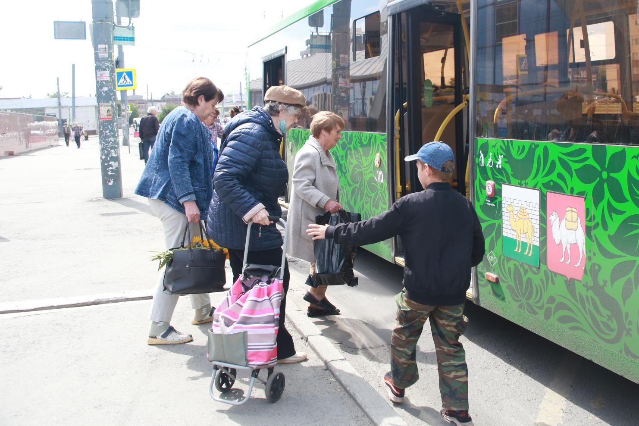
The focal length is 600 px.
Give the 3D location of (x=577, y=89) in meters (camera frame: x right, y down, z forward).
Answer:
(1.49, -0.71, 3.47)

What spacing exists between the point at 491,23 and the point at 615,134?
53.0 inches

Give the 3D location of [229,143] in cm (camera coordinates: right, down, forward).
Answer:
(-56, -44, 377)

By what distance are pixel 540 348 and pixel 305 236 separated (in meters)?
1.98

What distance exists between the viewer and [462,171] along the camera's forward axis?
6.27 meters

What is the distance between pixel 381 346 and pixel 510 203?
153 centimetres

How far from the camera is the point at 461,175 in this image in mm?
6281

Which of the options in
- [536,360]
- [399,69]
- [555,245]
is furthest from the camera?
[399,69]

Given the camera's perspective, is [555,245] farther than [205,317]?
No

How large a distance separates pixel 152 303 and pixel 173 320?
1.79 feet

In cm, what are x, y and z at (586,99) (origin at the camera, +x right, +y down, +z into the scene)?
(151, -64, 340)

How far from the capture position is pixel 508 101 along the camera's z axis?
13.1 feet

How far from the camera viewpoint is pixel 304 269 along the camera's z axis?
6980 mm

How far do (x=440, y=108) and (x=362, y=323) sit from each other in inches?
98.4

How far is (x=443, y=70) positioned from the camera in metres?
6.32

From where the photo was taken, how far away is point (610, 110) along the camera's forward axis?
10.5ft

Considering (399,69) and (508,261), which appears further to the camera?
(399,69)

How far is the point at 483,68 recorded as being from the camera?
4180mm

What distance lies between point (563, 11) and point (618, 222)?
1344 mm

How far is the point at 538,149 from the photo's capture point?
3.65 m

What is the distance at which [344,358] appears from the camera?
4164mm

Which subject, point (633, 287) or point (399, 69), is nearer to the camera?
point (633, 287)

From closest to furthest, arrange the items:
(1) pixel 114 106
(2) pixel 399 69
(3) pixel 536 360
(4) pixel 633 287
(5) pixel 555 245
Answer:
1. (4) pixel 633 287
2. (5) pixel 555 245
3. (3) pixel 536 360
4. (2) pixel 399 69
5. (1) pixel 114 106
